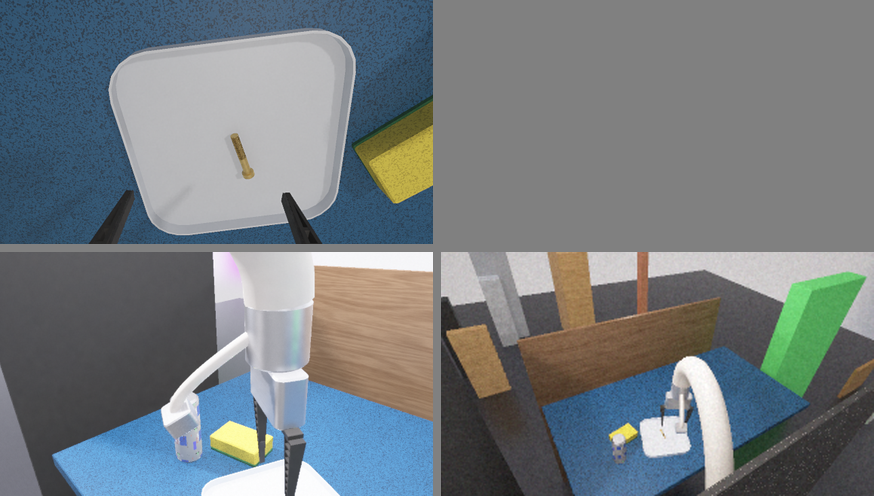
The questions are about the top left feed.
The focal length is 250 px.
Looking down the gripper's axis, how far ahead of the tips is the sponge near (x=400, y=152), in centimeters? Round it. Roughly 7 cm
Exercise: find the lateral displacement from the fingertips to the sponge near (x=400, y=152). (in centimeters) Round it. Right: 17 cm
